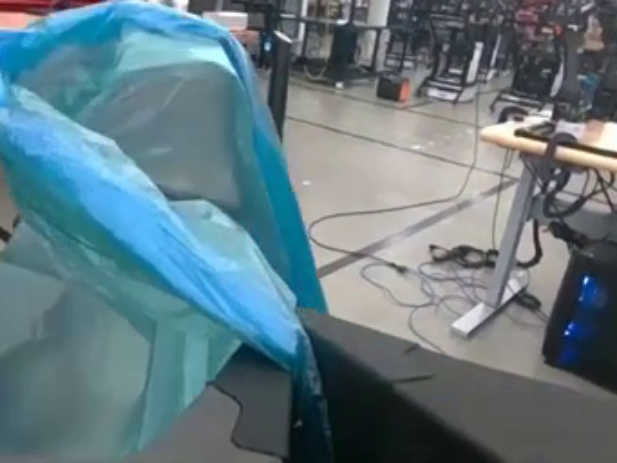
In the actual world, the point at [444, 109] is how far from the point at [574, 324] (m)? Answer: ~3.94 m
Is the point at [415, 239] nearer to the camera than the point at [574, 324], or the other way round? Answer: The point at [574, 324]
The point at [350, 275] — depth (m)? Answer: ~2.88 m
